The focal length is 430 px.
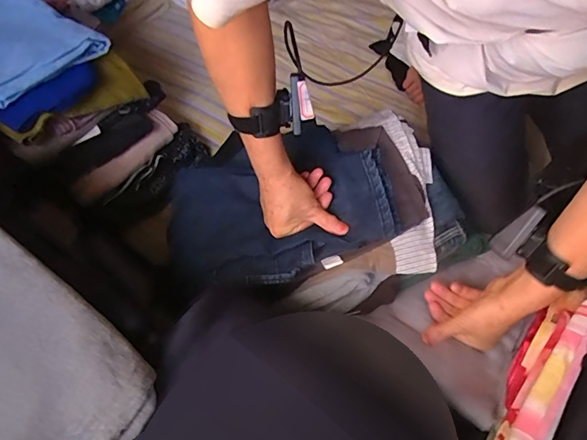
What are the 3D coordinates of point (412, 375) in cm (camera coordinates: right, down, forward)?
(14.5, 19.1, 50.5)

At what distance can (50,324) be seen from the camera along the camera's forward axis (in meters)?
0.38

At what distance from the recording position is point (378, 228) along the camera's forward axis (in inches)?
21.46

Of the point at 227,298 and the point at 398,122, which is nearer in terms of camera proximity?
the point at 227,298

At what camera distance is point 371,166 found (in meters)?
0.58

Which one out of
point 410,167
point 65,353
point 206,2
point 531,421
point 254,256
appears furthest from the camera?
point 410,167

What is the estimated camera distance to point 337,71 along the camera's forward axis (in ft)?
3.44

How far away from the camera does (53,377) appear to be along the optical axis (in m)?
0.37

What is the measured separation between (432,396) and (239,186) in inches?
15.22

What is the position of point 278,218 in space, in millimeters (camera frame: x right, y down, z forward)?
(-19, 0, 559)

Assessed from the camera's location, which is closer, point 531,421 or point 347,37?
point 531,421

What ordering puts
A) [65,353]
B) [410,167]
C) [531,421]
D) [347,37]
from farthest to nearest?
[347,37]
[410,167]
[531,421]
[65,353]

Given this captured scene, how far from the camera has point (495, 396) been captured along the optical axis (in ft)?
1.60

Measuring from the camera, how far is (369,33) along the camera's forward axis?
1.10 metres

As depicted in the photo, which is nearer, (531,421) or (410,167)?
(531,421)

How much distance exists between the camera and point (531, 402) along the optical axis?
0.45 meters

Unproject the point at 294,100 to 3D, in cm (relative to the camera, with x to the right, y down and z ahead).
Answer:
(0.2, -13.9, 50.8)

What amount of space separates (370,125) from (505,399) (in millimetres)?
423

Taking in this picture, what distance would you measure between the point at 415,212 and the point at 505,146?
206 mm

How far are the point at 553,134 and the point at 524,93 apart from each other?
182mm

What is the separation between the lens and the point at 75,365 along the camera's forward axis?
374 mm

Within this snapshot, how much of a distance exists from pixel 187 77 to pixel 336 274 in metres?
0.95

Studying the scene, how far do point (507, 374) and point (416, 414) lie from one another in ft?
0.41
